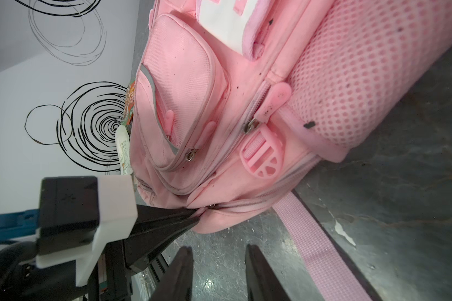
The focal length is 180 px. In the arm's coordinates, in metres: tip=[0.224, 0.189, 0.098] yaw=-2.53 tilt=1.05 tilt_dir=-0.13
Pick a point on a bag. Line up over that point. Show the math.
Bag: pixel (273, 74)
Where the gripper would land: (300, 227)
Gap right in the image ≈ 0.019 m, ignoring height (the point only appears left of the landing spot because of the viewpoint)
Gap up in the image ≈ 0.095 m
Image right, in the arm's axes = (cos(yaw), sin(yaw)) = (cos(-2.53), sin(-2.53)) = (-0.819, -0.574)
Image up, in the arm's axes = (-sin(yaw), cos(yaw)) = (0.574, -0.819)
Move = gap right × image right + gap up × image up = 0.019 × (-0.819, -0.574) + 0.095 × (0.574, -0.819) = (0.039, -0.089) m
Target = tip + move = (0.224, 0.189) + (0.039, -0.089) = (0.263, 0.100) m
Distance to move = √(0.039² + (-0.089)²) = 0.097 m
Lined up already (within 0.02 m)? 0.097 ≥ 0.02, so no
